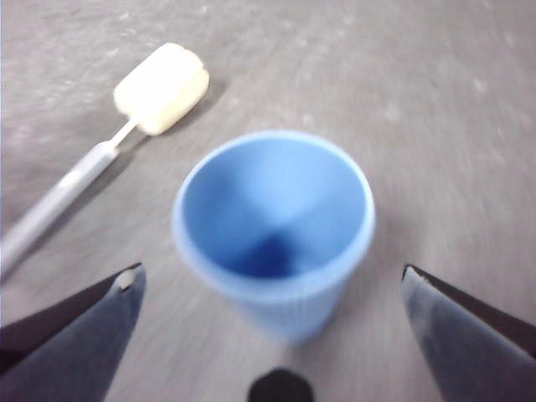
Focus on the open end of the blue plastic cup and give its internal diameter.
7.2 centimetres

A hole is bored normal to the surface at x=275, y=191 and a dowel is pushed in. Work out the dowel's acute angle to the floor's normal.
80 deg

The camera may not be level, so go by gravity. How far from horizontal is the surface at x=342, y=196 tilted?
81 deg

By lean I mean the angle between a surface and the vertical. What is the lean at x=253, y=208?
8 deg

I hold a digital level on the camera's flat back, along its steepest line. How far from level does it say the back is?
37 deg

